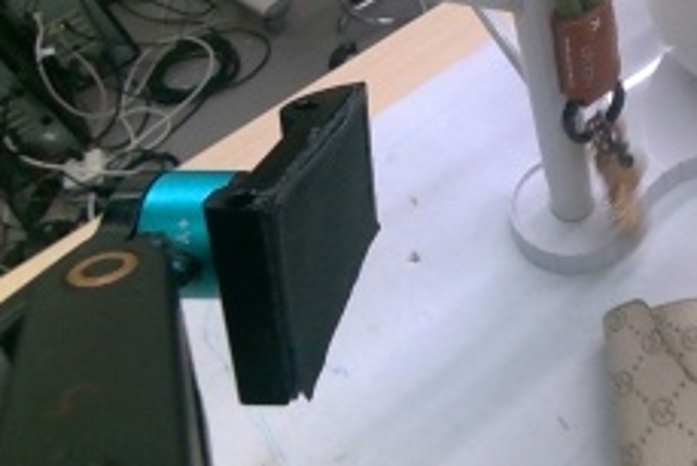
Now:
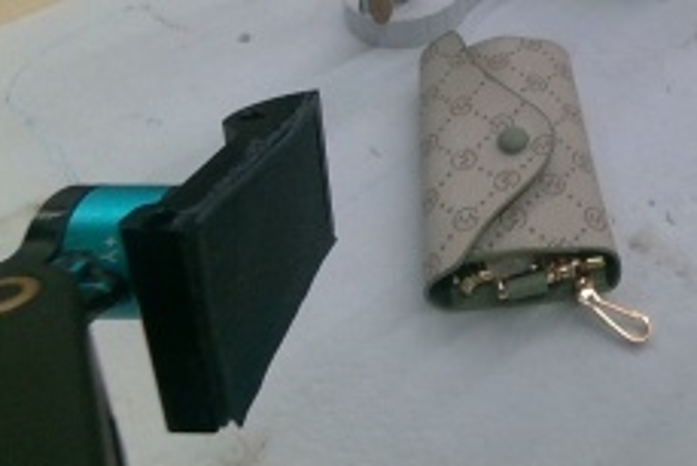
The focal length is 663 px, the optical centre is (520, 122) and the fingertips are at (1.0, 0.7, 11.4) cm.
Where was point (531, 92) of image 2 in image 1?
out of view
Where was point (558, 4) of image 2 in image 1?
out of view
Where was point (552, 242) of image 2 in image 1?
out of view
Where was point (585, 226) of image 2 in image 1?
out of view
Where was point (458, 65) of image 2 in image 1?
[652, 351]
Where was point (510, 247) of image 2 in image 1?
out of view
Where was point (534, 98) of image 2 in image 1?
out of view
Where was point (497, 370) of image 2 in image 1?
out of view
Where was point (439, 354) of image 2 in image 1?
out of view
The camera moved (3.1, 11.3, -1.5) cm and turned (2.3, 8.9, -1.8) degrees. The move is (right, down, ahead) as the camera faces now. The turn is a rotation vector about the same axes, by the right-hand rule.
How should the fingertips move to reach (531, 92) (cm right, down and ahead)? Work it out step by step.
Match in image 1: out of view, so can't triangulate
Estimated depth ≈ 24.4 cm
Right of the camera = (x - centre x) × depth / focal length = (531 - 520) × 24.4 / 663 = 0.4 cm
Down from the camera = (y - centre y) × depth / focal length = (92 - 122) × 24.4 / 663 = -1.1 cm
Offset = (right, down, depth) - fingertips = (0.4, -1.1, 24.4) - (1.0, 0.7, 11.4) = (-0.6, -1.8, 13.0) cm
Would closing now pinch that exact spot? no
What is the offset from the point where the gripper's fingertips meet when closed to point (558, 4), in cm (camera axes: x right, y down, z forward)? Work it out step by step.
Match in image 1: out of view, so can't triangulate
Estimated depth ≈ 32.5 cm
Right of the camera = (x - centre x) × depth / focal length = (558 - 520) × 32.5 / 663 = 1.9 cm
Down from the camera = (y - centre y) × depth / focal length = (4 - 122) × 32.5 / 663 = -5.8 cm
Offset = (right, down, depth) - fingertips = (1.9, -5.8, 32.5) - (1.0, 0.7, 11.4) = (0.9, -6.5, 21.1) cm
Would closing now pinch that exact spot? no
